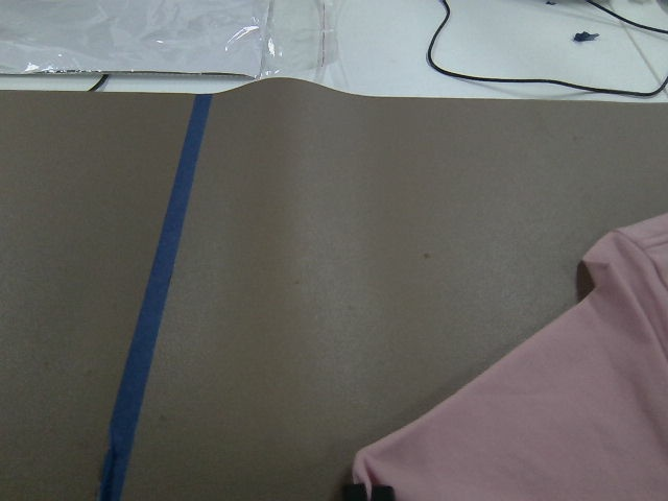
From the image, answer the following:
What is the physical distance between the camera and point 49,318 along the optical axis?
0.672 feet

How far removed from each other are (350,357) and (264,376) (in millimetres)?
35

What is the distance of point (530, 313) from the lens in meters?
0.212

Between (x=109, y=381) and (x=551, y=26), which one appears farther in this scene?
(x=551, y=26)

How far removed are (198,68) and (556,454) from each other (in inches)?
17.80

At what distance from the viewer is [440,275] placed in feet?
0.729

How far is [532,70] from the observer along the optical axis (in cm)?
49.9

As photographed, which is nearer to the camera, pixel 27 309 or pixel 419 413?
pixel 419 413

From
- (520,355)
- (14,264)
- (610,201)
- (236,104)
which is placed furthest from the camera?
(236,104)

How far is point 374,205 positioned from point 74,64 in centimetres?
39.6

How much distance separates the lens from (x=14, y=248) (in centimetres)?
22.5

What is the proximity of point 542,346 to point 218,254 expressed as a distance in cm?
14.7

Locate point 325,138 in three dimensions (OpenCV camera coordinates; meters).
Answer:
(-0.005, -0.065, 0.274)

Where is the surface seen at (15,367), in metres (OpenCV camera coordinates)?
(-0.127, 0.045, 0.192)

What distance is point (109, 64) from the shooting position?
480 mm

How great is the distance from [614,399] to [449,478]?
0.075 m

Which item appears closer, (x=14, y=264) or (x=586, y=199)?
(x=14, y=264)

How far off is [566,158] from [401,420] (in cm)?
17.7

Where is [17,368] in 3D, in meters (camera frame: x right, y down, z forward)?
(-0.126, 0.046, 0.191)

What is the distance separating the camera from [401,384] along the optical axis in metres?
0.192

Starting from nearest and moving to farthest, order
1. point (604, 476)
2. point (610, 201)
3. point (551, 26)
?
point (604, 476)
point (610, 201)
point (551, 26)

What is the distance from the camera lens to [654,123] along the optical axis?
0.944ft

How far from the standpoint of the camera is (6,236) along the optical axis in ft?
0.751
